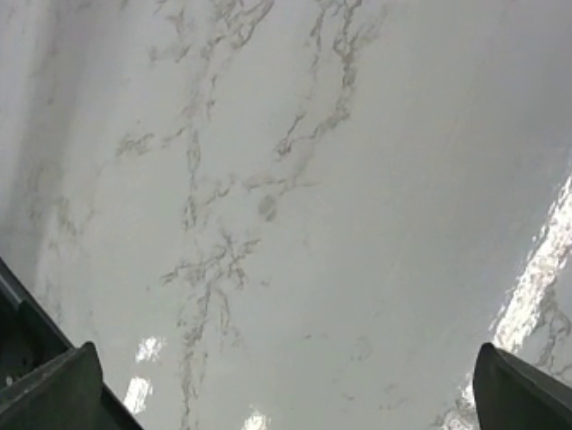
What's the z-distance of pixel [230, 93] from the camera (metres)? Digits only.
0.361
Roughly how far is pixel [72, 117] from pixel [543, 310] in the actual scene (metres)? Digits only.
0.349
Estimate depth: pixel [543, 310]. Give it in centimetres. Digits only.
24.2
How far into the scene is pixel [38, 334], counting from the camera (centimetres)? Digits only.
49.7
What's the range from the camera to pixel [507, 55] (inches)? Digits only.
10.1
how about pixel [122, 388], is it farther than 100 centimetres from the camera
nope
